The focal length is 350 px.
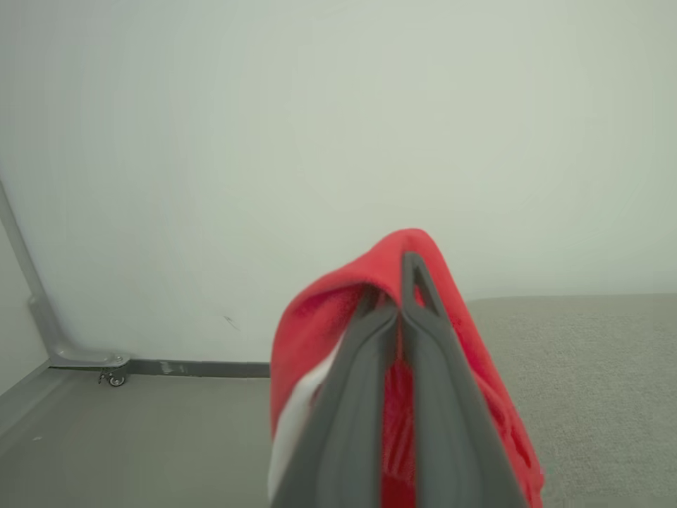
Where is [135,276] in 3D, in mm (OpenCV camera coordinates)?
(-486, 54, 900)

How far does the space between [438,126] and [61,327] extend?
3.538 ft

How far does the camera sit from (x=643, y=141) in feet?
1.84

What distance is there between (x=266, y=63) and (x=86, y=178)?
1.598ft

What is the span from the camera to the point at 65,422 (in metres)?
0.88

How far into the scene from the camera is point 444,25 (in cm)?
56.8

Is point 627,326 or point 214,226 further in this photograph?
point 214,226

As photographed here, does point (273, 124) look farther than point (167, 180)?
No

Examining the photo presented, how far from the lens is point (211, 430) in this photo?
809 millimetres

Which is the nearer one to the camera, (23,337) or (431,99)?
(431,99)

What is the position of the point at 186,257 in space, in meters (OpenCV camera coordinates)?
(-0.348, 0.009, 0.854)

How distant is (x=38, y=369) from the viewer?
0.94m

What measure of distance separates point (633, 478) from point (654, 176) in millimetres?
590

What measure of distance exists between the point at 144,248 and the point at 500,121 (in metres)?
0.82

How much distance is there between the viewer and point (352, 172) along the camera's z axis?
2.299ft

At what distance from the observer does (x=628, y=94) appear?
54.1cm

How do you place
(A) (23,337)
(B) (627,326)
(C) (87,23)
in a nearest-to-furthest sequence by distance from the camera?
(B) (627,326), (C) (87,23), (A) (23,337)

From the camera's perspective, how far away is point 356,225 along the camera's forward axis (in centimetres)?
74.2

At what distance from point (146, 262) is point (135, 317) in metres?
0.17

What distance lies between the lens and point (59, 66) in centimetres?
73.8

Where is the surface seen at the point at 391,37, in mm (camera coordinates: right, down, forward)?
(91, -375, 594)

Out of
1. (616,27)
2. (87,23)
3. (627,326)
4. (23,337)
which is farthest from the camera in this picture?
(23,337)

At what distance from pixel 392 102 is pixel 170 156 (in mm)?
471
